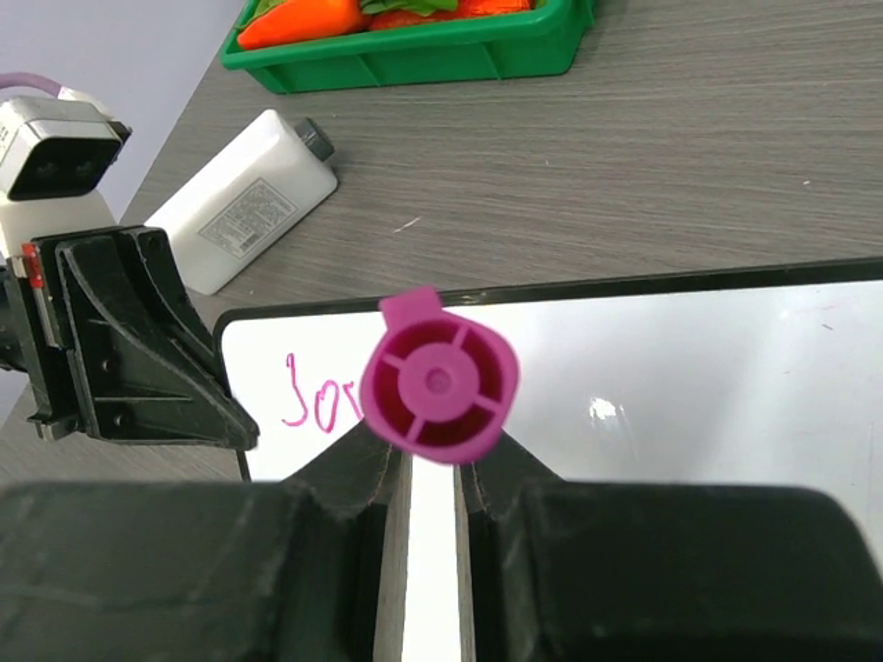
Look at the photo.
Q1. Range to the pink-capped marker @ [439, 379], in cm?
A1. Approximately 6.8 cm.

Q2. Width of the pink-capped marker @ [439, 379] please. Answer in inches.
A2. Probably around 0.7 in.

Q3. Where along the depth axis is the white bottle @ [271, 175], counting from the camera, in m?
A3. Roughly 0.428 m from the viewpoint.

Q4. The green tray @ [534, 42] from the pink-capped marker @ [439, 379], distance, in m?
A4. Approximately 0.365 m.

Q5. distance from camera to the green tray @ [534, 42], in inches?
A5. 14.4 in from the camera.

